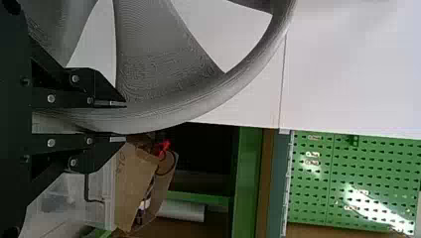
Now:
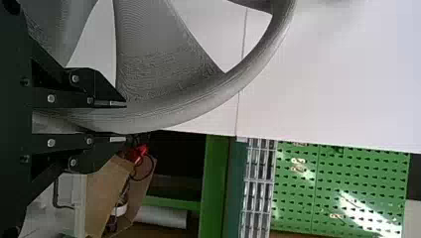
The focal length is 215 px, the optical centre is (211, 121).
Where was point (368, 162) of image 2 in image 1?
[383, 154]
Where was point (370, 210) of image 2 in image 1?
[384, 202]
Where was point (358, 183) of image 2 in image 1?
[373, 176]
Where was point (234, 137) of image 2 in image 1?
[277, 129]
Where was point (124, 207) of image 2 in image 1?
[148, 201]
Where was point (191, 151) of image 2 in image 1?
[206, 146]
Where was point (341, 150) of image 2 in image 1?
[355, 143]
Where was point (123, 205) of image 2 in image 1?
[147, 199]
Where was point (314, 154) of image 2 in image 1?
[328, 147]
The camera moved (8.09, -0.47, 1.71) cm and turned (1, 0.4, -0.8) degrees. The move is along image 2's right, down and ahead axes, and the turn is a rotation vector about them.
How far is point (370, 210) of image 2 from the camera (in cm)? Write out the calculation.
In image 1: (384, 202)
Lens distortion: small
Without the rotation = (384, 202) rotated by (-1, -0.4, 0.8) degrees = (382, 208)
Disparity in x = 382 - 370 = 12 px
Pixels from centre = 382 - 211 = 171 px
Depth = (focal length · move right - pixels from centre · move ahead) / disparity = (215 · 8.09 - 171 · 1.71) / 12 = (1739.35 - 292.41) / 12 = 1446.94 / 12 = 120.6 cm
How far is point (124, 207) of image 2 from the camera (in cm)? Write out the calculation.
In image 1: (148, 201)
Lens distortion: small
Without the rotation = (148, 201) rotated by (-1, -0.4, 0.8) degrees = (145, 205)
Disparity in x = 145 - 124 = 21 px
Pixels from centre = 145 - 211 = -66 px
Depth = (focal length · move right - pixels from centre · move ahead) / disparity = (215 · 8.09 - (-66) · 1.71) / 21 = (1739.35 - (-112.86)) / 21 = 1852.21 / 21 = 88.2 cm
